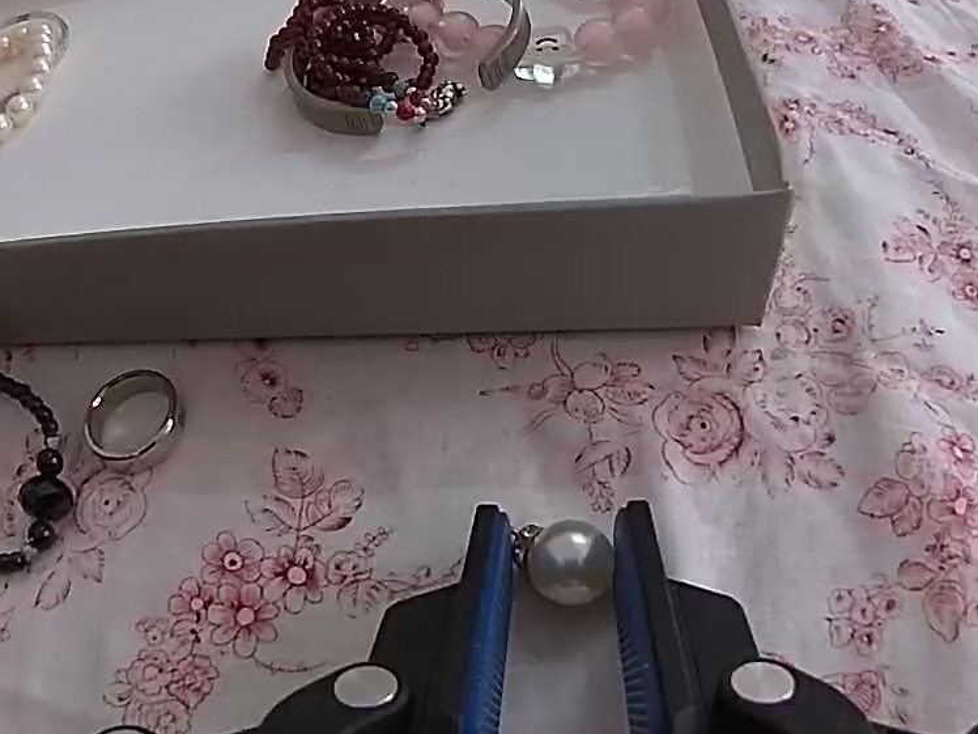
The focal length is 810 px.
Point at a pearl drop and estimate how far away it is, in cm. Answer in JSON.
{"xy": [568, 563], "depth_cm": 12.0}
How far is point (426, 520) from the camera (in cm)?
13.4
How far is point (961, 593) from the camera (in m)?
0.12
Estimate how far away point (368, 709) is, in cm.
7.0
